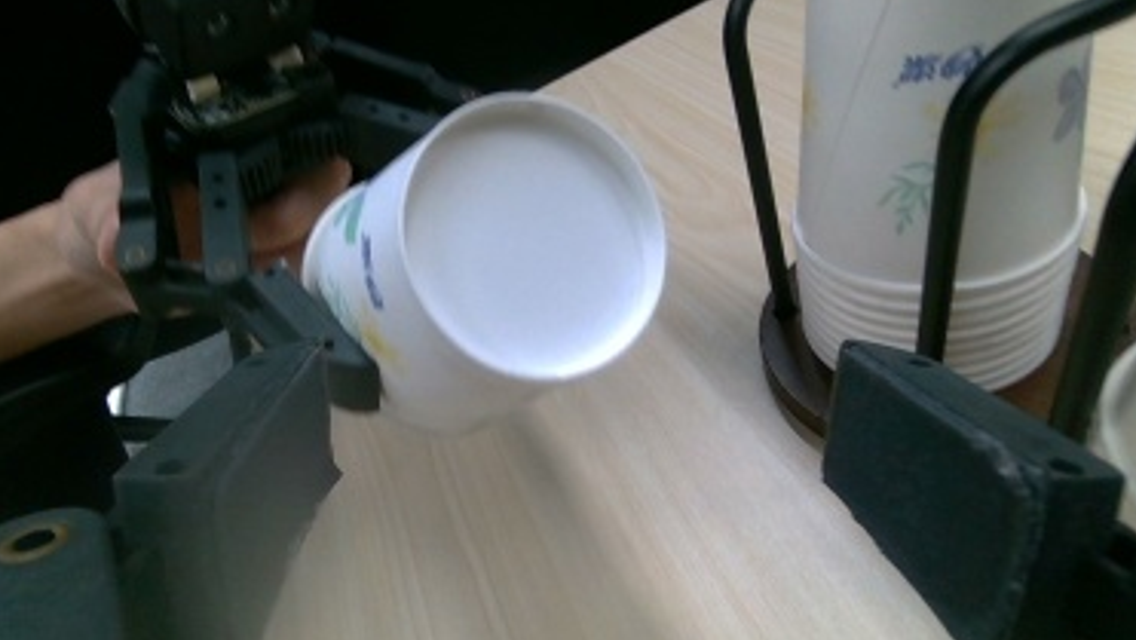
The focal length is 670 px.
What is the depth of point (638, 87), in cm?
43.0
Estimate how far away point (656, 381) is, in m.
0.258
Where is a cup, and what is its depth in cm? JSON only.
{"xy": [482, 264], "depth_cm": 12.5}
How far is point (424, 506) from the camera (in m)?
0.257
